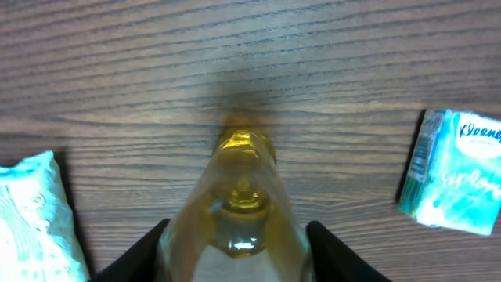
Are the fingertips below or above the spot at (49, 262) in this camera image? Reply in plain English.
In the camera image, the fingertips are above the spot at (49, 262).
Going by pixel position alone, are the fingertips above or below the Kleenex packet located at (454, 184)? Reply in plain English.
The fingertips appear below the Kleenex packet located at (454, 184) in the shot.
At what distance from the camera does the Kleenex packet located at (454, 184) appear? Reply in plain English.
Its depth is about 6.3 inches.
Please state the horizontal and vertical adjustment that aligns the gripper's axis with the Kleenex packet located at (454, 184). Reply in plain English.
The in-plane displacement from the gripper axis to the Kleenex packet located at (454, 184) amounts to 5.2 inches to the right and 0.9 inches down.
